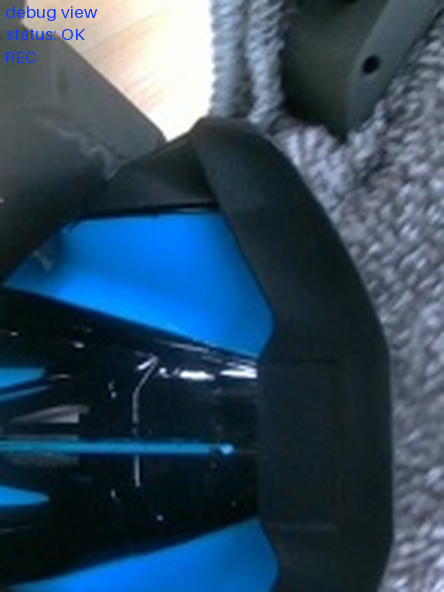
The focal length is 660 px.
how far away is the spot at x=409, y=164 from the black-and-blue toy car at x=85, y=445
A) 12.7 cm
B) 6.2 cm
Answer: B
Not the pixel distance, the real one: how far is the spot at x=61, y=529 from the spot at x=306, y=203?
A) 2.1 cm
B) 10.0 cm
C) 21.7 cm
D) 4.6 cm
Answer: D
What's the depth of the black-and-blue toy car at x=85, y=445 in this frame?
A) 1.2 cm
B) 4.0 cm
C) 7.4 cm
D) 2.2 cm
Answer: C
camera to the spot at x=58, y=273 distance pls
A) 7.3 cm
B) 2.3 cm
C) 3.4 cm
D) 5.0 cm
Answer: A
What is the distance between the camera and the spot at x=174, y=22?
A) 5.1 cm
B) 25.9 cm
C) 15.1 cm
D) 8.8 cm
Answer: B
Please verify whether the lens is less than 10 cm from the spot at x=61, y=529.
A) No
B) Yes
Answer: B
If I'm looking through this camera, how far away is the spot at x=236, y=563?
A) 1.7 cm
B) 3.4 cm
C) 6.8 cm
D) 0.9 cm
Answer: C
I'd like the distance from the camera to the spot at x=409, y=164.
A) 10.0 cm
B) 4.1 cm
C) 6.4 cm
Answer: A
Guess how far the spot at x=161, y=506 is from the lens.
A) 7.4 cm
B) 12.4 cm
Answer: A
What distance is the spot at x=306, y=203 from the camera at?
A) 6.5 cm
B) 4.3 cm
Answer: A
